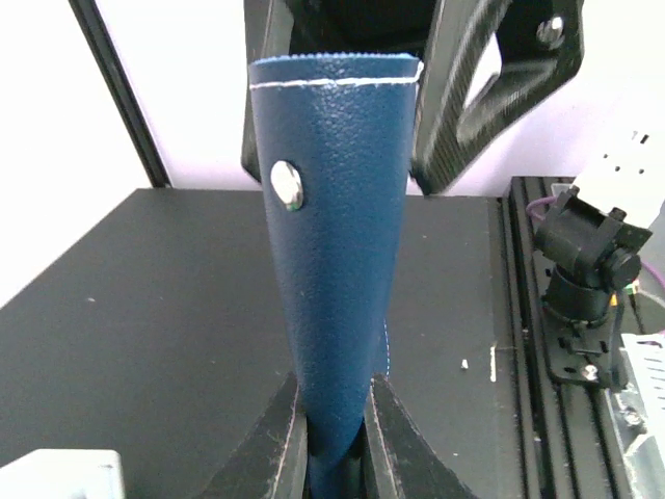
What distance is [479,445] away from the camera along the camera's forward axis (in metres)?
0.374

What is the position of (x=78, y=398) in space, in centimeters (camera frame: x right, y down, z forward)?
(-29.2, 16.7, 46.1)

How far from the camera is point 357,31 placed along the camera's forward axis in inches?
6.44

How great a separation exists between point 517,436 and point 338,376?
39.1cm

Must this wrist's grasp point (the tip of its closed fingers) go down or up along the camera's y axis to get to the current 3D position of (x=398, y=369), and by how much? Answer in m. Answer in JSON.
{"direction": "down", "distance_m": 0.095}

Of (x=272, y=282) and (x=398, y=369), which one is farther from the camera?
(x=272, y=282)

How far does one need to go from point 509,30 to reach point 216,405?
1.401 feet

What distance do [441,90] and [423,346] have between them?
1.318 feet

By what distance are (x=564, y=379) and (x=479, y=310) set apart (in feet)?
0.398

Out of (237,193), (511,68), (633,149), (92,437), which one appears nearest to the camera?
(511,68)

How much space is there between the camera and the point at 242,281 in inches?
23.07

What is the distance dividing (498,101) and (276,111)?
9.7 cm

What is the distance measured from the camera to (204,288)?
583mm

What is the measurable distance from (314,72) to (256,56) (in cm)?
10.6

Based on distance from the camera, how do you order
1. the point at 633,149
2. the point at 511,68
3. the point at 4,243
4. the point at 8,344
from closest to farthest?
1. the point at 511,68
2. the point at 633,149
3. the point at 8,344
4. the point at 4,243

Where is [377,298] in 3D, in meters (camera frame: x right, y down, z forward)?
(0.007, 0.007, 0.063)

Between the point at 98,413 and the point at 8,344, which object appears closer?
the point at 98,413

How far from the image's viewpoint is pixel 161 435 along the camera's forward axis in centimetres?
41.5

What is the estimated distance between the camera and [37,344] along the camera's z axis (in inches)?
20.99

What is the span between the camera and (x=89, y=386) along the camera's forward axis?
47.2 centimetres

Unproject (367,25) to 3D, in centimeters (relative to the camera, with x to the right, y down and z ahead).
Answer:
(1.4, -9.0, 16.1)

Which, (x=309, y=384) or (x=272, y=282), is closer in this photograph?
(x=309, y=384)

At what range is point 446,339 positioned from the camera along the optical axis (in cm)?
46.9

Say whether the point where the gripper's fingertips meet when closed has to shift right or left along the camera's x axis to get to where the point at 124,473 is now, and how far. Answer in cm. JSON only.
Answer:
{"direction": "left", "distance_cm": 20.3}

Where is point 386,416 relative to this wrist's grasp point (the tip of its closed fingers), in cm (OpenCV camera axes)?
(0.8, -0.6, -2.7)

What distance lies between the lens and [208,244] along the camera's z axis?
66.4cm

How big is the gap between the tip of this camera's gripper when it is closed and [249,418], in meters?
0.363
